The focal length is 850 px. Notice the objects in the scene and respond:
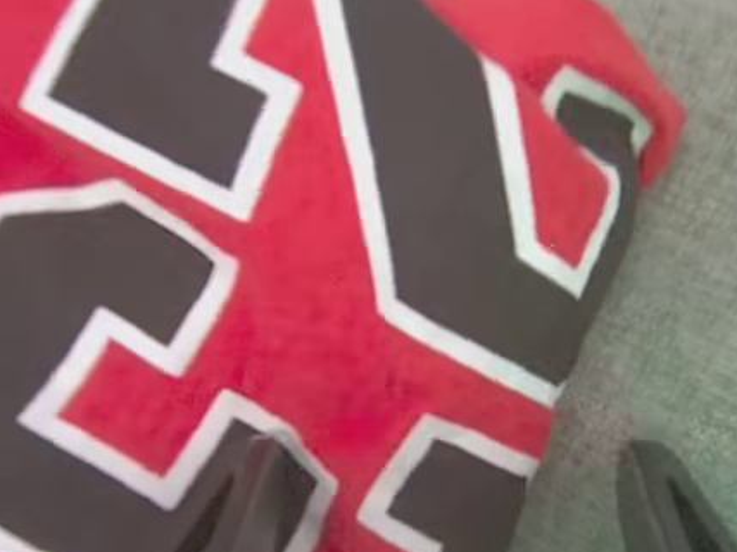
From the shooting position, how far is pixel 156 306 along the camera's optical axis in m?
0.10

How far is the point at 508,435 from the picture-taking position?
0.10 m

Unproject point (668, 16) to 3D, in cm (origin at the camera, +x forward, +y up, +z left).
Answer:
(11.9, 3.7, -4.2)

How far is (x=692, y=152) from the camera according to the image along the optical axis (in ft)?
0.37

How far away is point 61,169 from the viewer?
0.346ft

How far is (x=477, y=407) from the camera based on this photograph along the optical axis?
3.75 inches

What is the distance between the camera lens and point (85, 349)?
0.337ft

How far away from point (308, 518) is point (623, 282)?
0.05 m

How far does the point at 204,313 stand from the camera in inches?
3.98

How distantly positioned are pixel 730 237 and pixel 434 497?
0.05 metres

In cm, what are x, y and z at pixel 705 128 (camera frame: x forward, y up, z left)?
(11.3, 2.0, -4.5)

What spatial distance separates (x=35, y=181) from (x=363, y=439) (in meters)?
0.05

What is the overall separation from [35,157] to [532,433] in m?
0.07

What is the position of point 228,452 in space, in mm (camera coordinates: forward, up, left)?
(97, -20, 16)

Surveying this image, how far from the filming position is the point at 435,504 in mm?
94

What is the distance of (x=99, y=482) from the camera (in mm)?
101
